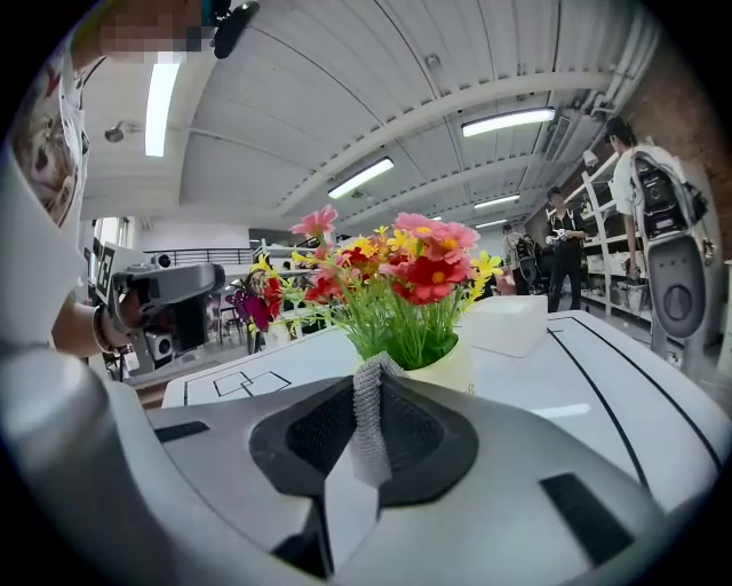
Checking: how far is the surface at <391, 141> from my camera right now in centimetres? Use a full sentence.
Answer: From where the picture was taken, the surface at <391, 141> is about 207 cm away.
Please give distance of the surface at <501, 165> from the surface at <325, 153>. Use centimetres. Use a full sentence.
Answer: From the surface at <501, 165> to the surface at <325, 153> it is 332 cm.
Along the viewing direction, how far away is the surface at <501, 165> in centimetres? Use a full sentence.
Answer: The camera is separated from the surface at <501, 165> by 247 cm.
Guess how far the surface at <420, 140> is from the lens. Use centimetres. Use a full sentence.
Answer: The camera sees the surface at <420, 140> at a depth of 207 cm.
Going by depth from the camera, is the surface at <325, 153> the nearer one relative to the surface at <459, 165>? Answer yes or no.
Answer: Yes.
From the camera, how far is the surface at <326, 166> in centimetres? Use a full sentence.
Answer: The photo places the surface at <326, 166> at a depth of 235 cm.
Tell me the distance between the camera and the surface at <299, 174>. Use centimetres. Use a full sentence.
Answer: In this image, the depth of the surface at <299, 174> is roughly 246 cm.
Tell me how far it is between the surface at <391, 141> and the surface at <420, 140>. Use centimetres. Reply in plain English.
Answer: Straight-line distance, the surface at <391, 141> to the surface at <420, 140>: 45 cm.
